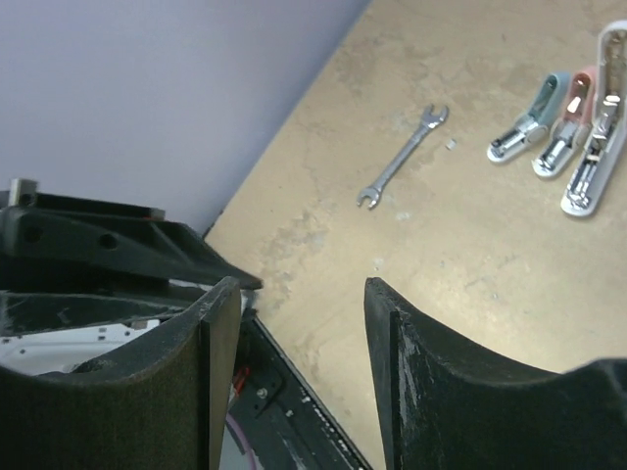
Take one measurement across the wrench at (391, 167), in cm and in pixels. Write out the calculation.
Real span: about 14.3 cm
Endpoints: (367, 198), (435, 114)
Span in pixels = sqrt((435 - 367)^2 + (198 - 114)^2) = 108 px
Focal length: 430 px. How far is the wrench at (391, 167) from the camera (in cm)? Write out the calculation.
Distance = focal length * real span / span in pixels = 430 * 14.3 / 108 = 56.9 cm
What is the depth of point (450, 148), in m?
0.54
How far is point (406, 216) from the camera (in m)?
0.55
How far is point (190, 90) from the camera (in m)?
0.69
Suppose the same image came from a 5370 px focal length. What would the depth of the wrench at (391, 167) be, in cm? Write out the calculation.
Distance = focal length * real span / span in pixels = 5370 * 14.3 / 108 = 711.0 cm
